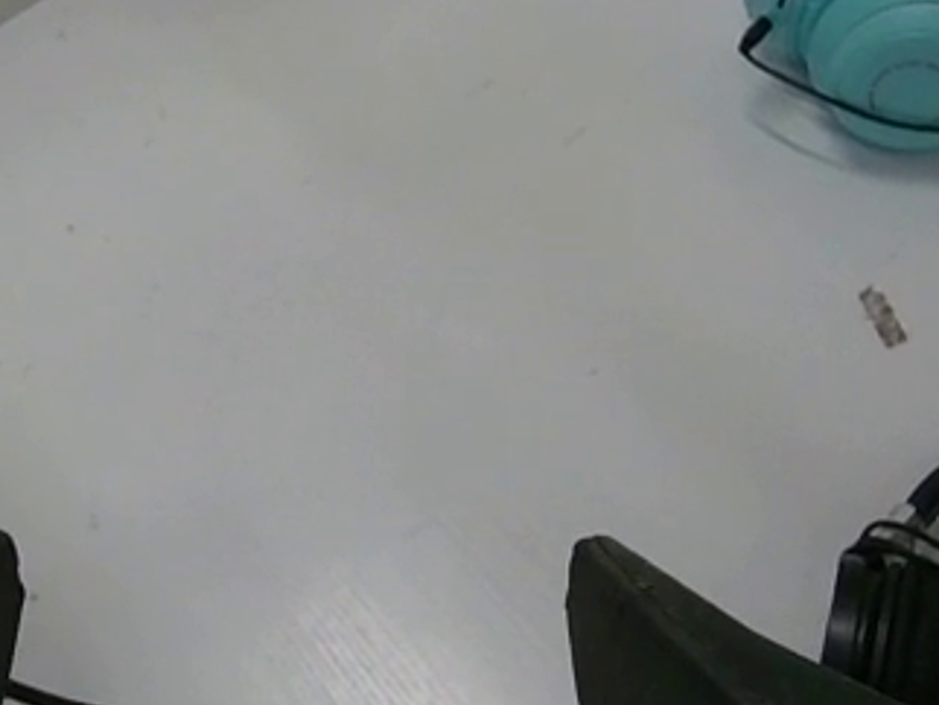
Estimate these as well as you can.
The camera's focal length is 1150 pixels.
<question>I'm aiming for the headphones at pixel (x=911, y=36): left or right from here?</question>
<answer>Confirmed: right.</answer>
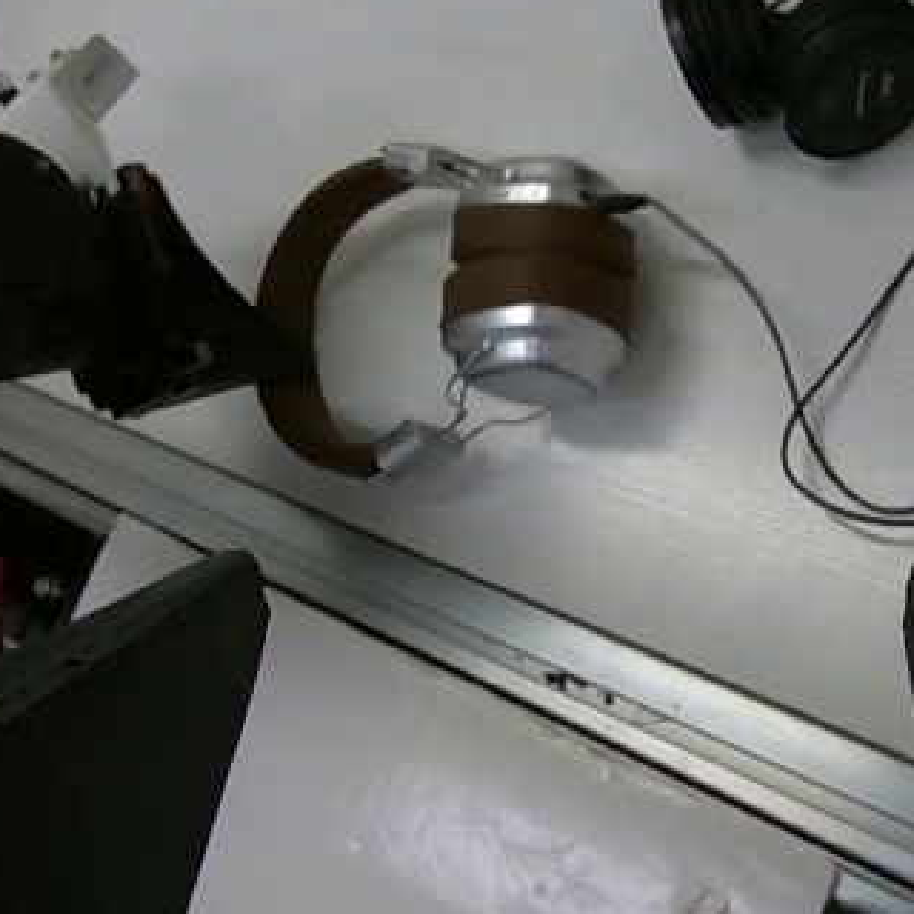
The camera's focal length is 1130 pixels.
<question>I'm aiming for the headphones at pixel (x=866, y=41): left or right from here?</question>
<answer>Confirmed: right.</answer>
